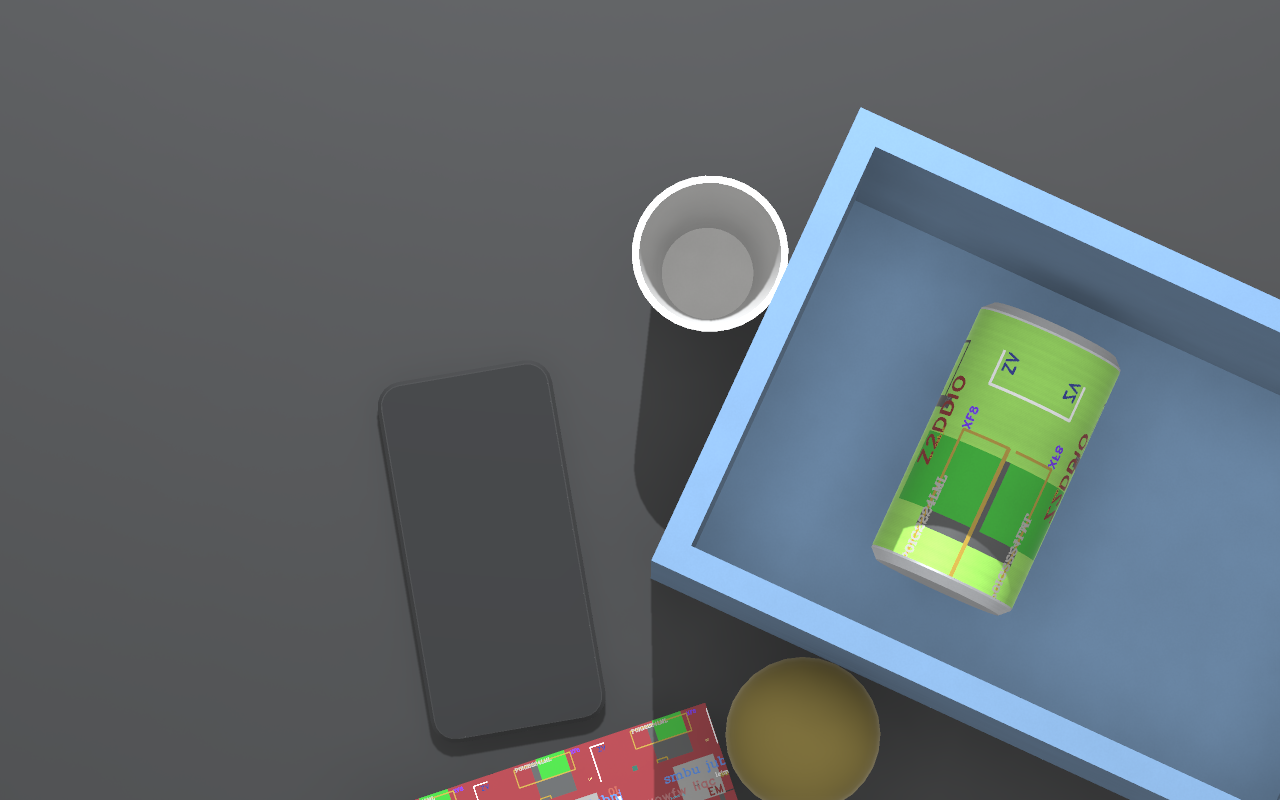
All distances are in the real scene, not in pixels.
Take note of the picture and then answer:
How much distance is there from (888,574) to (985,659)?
5.6cm

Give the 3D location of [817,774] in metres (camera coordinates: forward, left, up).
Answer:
(2.408, -0.076, -0.159)

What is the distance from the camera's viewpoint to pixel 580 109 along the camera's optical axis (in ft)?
8.163

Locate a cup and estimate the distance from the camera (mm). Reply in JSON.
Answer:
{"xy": [709, 253], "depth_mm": 2480}

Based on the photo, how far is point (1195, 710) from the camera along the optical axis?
97.16 inches

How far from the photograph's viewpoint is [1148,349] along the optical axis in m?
2.478

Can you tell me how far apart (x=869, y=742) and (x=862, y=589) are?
0.082 m

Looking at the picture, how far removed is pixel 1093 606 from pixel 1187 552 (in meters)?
0.047

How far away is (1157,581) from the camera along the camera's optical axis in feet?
8.108

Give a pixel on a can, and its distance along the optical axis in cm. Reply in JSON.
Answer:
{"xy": [996, 458], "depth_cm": 240.9}

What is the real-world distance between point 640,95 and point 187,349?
0.748ft

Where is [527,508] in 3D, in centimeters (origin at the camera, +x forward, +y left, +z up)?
(246.8, 4.9, -4.7)

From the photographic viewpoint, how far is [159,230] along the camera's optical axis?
2485 mm

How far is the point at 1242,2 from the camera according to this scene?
2.491 meters

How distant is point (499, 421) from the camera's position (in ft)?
8.107

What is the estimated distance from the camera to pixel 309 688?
2472 millimetres
